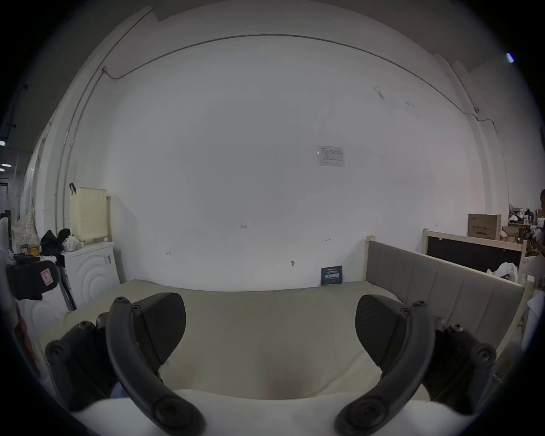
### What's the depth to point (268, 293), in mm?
Roughly 1051 mm from the viewpoint.

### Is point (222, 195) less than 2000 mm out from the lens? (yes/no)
yes

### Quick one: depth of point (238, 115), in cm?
Somewhere near 109.0 cm.

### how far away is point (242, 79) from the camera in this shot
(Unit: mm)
About 1078 mm from the camera.

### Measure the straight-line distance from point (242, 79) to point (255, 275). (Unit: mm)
Somewhere around 1671 mm.

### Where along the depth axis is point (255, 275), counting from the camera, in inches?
Depth: 44.1 in.

